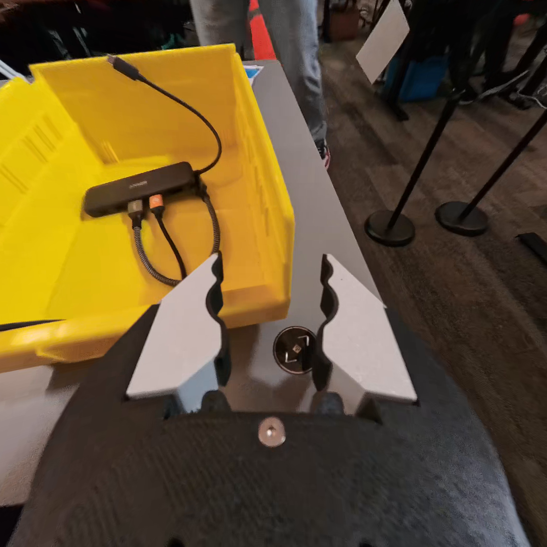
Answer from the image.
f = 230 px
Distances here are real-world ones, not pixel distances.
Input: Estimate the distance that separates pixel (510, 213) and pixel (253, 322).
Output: about 67.7 in
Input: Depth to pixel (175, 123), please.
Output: about 11.5 in
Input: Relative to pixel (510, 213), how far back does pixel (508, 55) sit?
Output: about 47.1 in
